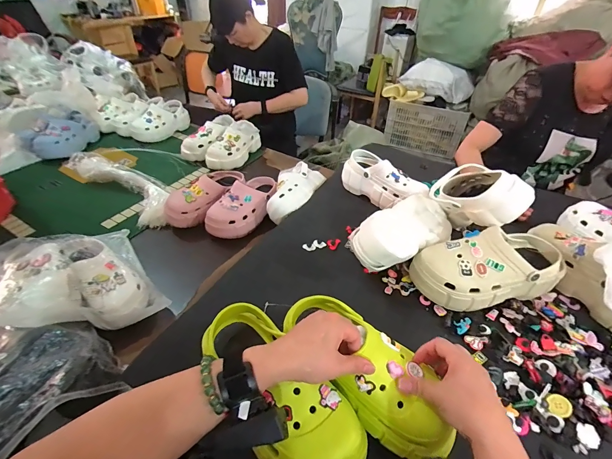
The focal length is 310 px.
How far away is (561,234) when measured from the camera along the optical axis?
2.033 feet

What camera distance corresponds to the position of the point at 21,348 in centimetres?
47.2

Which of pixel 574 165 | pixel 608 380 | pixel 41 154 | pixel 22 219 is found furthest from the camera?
pixel 41 154

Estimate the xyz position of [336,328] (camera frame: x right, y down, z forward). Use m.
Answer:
(0.035, 0.112, 0.354)

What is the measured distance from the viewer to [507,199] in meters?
0.537

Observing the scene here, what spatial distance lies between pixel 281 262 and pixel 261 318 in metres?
0.214

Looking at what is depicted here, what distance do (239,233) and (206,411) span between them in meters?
0.573

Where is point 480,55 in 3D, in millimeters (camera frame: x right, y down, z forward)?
(1301, -1295, 2325)

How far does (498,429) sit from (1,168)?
4.629ft

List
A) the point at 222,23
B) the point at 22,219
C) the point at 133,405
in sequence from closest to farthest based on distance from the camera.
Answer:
the point at 133,405 → the point at 22,219 → the point at 222,23

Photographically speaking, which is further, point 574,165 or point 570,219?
point 574,165

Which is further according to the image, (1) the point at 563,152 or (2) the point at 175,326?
(1) the point at 563,152

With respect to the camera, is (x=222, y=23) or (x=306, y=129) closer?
(x=222, y=23)

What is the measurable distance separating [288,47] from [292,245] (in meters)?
1.140

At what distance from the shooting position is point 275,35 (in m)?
1.426

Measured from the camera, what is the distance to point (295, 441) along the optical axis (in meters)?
0.354

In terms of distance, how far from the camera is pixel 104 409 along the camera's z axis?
0.994ft

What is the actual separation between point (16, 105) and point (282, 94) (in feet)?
3.387

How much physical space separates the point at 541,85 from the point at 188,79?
6.820 feet

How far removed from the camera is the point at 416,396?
371mm

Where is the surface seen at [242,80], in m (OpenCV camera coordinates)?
(-0.312, -0.733, 1.535)

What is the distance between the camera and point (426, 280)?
56.2 cm

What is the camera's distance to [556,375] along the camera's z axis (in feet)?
1.561
